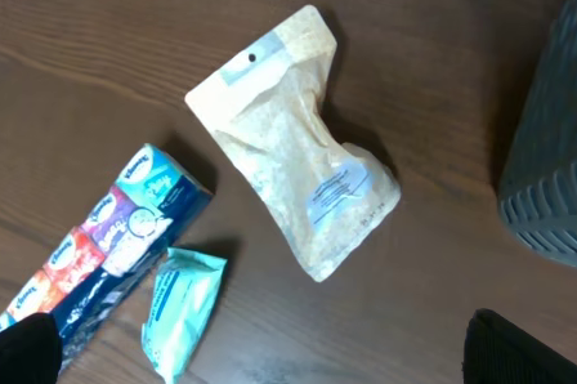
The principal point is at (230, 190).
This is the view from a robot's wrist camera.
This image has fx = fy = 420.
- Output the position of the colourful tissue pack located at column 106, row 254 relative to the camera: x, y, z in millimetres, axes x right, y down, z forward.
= (-115, 59, 385)
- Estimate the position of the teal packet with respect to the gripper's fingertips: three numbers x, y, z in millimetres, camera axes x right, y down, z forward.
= (-36, 42, 280)
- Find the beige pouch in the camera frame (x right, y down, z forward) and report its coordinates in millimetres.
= (82, -1, 361)
